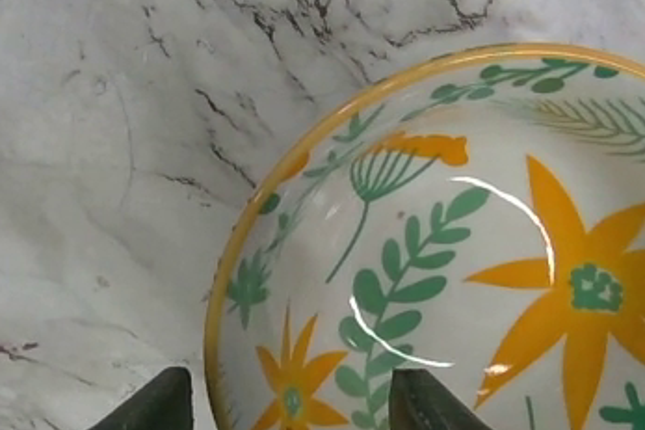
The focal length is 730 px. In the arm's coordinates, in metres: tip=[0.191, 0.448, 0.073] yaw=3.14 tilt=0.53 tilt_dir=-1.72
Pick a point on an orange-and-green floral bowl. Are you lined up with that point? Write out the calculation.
Orange-and-green floral bowl: at (530, 222)
Spot straight below the gripper: (285, 331)
Gap right in the picture ~ 0.064 m
Gap up in the picture ~ 0.020 m
Picture right, in the arm's axes = (cos(yaw), sin(yaw)) = (cos(3.14), sin(3.14)) = (-1.000, 0.002)
Picture up, in the arm's axes = (-sin(yaw), cos(yaw)) = (-0.002, -1.000)
Move = gap right * picture right + gap up * picture up = 0.064 * (-1.000, 0.002) + 0.020 * (-0.002, -1.000) = (-0.064, -0.020) m
Goal = tip + move = (0.191, 0.448) + (-0.064, -0.020) = (0.127, 0.428) m
Distance to move = sqrt((-0.064)**2 + (-0.020)**2) = 0.067 m
Lined up (within 0.02 m)? 0.067 >= 0.02, so no
